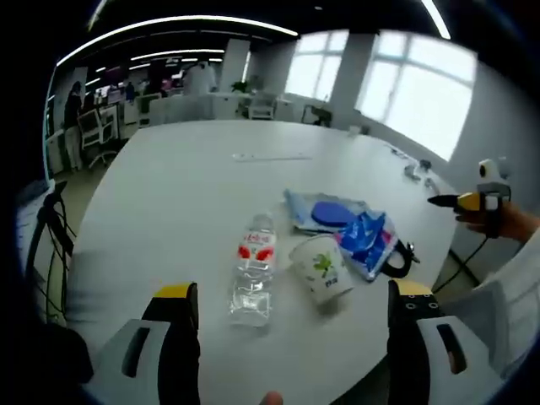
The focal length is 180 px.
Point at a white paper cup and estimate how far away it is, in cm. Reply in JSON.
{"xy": [317, 259], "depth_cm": 21.8}
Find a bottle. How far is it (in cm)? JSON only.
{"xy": [254, 269], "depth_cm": 19.2}
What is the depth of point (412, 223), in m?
0.453
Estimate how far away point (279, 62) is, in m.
3.672
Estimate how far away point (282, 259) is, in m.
0.275
